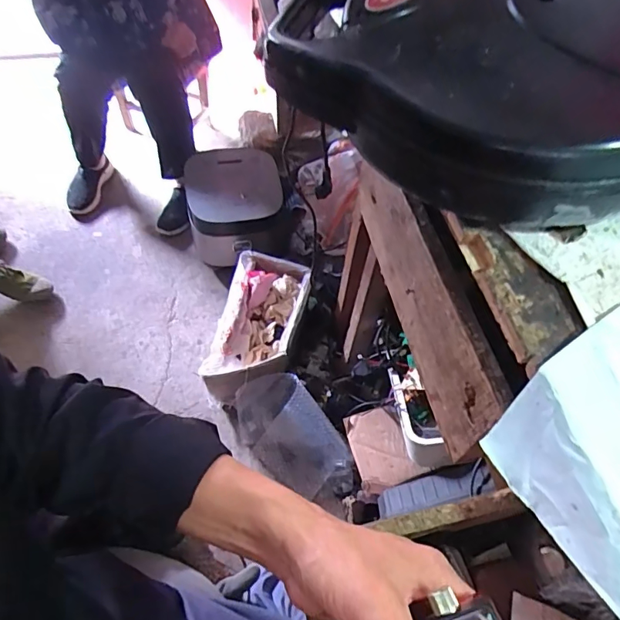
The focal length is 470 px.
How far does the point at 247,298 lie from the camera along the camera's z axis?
3.611ft

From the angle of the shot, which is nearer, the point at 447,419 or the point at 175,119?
the point at 447,419

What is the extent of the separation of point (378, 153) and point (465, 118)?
81 millimetres

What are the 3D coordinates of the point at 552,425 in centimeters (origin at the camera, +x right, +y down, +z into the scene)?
(15.9, 7.6, 30.8)

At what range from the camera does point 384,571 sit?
264 mm

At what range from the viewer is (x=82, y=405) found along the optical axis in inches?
13.70

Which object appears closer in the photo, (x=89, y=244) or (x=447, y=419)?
(x=447, y=419)

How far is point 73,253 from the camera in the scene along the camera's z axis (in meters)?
1.28

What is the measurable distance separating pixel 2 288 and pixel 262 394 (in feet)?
2.25

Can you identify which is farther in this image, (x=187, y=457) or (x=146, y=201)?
(x=146, y=201)

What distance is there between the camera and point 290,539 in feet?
0.94

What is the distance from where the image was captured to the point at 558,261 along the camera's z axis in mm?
375

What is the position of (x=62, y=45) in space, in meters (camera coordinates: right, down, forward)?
(-0.534, -0.573, 1.015)

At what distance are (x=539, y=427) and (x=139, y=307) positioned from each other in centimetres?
110.8

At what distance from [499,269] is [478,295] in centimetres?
15.5

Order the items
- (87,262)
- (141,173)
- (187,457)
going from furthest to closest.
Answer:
1. (141,173)
2. (87,262)
3. (187,457)

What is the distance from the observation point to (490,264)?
1.235 feet

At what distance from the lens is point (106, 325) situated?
1.19 m

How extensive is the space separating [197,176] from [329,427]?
0.76m

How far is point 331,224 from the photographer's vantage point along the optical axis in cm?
123.7

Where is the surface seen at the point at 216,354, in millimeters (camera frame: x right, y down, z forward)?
(-210, 99, 1051)

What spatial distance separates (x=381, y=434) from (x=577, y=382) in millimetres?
665

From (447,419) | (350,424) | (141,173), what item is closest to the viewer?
(447,419)
